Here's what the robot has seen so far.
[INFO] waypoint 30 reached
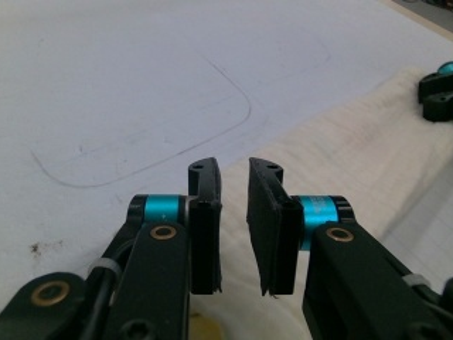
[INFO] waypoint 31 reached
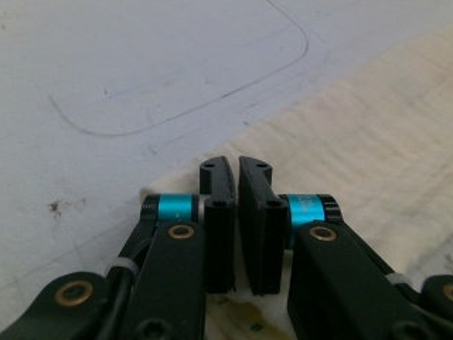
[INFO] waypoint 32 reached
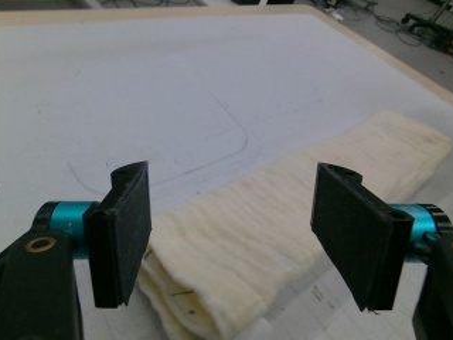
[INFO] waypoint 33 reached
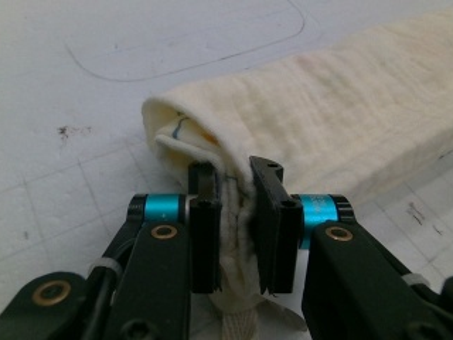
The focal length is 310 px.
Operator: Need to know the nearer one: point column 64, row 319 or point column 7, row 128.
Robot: point column 64, row 319
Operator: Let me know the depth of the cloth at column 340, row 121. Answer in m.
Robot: 0.117
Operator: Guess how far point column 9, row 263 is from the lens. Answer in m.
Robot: 0.091
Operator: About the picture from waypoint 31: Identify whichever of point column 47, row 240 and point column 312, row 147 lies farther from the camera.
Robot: point column 312, row 147
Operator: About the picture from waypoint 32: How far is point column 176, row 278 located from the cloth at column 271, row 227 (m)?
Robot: 0.065
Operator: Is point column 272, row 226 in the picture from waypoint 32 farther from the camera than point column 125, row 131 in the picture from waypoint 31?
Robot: Yes.
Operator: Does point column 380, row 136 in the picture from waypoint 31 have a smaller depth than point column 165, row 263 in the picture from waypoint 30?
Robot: No.
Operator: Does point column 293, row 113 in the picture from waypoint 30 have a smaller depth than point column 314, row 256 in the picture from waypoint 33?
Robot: No.
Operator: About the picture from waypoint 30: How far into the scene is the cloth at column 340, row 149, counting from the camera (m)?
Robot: 0.207
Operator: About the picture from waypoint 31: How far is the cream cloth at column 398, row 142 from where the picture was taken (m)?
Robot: 0.152
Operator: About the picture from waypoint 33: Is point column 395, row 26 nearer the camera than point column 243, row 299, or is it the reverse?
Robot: point column 243, row 299
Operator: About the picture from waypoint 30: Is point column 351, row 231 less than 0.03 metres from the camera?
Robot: No.
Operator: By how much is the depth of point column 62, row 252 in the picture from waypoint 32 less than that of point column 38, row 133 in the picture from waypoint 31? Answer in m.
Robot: 0.060
